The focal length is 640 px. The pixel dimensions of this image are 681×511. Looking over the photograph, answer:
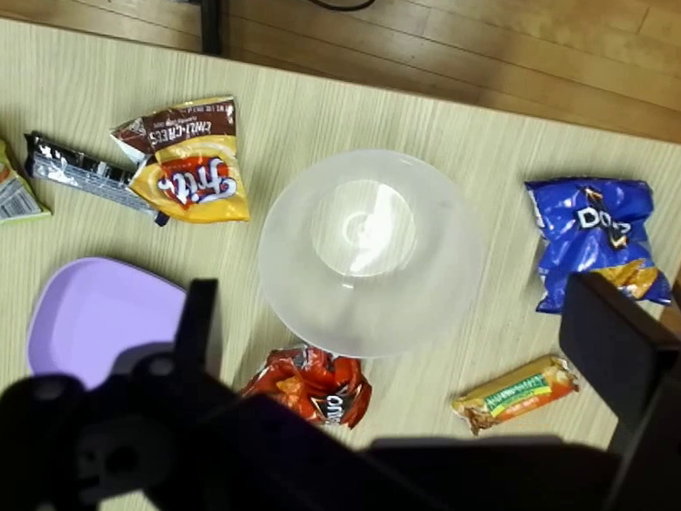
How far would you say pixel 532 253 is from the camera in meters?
0.672

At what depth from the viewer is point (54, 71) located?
590 millimetres

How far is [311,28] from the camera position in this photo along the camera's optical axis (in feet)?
4.369

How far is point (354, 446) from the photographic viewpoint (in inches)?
29.34

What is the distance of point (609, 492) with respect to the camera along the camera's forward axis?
0.091 m

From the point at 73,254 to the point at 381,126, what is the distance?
0.346 metres

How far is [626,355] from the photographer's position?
141 millimetres

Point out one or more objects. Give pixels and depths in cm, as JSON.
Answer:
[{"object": "round translucent plastic bowl", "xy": [366, 254], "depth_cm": 66.7}, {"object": "crinkled blue bag", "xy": [586, 250], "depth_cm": 64.6}, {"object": "shallow purple plate", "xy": [102, 315], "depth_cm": 67.7}]

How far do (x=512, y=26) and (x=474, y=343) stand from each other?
0.887 m

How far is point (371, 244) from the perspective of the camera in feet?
2.179

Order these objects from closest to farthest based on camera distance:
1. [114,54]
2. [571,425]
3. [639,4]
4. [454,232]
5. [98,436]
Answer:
[98,436] → [114,54] → [454,232] → [571,425] → [639,4]

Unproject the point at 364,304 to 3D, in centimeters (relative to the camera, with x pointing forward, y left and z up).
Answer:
(68.3, -2.3, -5.2)

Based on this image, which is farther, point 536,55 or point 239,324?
point 536,55

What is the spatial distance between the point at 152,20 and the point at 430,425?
3.417 feet

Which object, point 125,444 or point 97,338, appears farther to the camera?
point 97,338

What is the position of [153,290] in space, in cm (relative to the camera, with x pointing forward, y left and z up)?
(66.5, 20.0, -3.8)

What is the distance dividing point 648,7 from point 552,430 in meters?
1.002

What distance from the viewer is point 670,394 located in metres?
0.106
